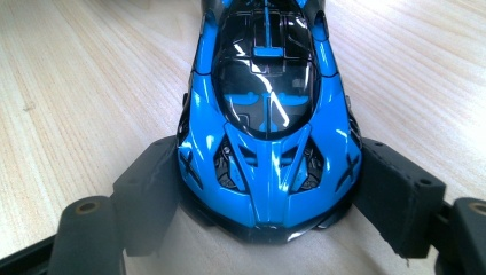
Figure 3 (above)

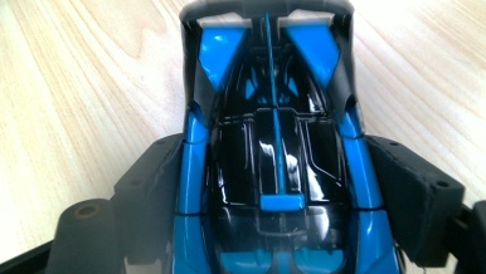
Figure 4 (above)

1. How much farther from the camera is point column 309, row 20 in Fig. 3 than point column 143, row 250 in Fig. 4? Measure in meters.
0.029 metres.
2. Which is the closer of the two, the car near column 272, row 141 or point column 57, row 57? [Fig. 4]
The car near column 272, row 141.
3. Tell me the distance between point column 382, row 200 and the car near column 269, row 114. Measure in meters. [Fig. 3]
0.042 metres.
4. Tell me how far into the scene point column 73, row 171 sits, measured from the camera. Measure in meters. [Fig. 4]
0.126 metres.
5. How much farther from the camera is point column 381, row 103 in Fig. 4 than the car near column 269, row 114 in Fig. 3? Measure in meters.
0.066 metres.
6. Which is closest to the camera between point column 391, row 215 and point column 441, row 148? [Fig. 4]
Point column 391, row 215.
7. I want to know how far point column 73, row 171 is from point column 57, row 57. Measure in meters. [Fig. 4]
0.072 metres.
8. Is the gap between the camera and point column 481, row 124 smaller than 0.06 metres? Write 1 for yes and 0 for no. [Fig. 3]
0
